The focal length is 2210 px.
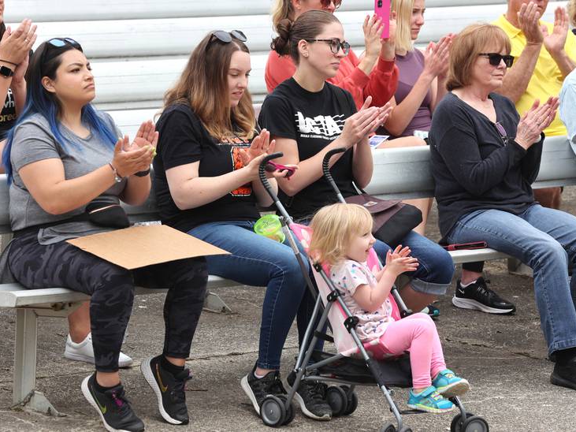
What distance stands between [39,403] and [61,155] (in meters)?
0.96

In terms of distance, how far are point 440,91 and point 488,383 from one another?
11.7ft

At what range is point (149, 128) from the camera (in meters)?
8.37

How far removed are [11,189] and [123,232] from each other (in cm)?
49

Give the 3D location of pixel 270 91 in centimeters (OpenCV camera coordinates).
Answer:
(-9, -62, 1103)

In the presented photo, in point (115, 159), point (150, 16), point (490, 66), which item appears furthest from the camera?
point (150, 16)

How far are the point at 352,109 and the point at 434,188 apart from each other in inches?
31.0

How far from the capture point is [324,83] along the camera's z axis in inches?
406

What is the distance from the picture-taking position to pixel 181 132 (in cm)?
913

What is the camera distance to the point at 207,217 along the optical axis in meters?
9.32

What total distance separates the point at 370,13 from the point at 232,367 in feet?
25.9

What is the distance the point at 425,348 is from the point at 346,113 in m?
2.45

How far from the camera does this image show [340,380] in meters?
8.26

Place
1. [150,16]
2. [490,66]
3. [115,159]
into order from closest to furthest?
[115,159]
[490,66]
[150,16]

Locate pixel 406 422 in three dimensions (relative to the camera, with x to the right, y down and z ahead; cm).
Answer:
(46, 80, 859)

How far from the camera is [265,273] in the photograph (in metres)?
8.76

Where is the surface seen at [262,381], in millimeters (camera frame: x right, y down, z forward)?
(-100, 659, 8773)

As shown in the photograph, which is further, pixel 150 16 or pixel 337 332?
pixel 150 16

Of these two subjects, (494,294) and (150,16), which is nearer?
(494,294)

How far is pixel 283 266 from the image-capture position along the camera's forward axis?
8.71 m

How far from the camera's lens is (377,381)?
26.4ft

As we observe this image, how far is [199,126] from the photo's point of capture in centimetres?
924
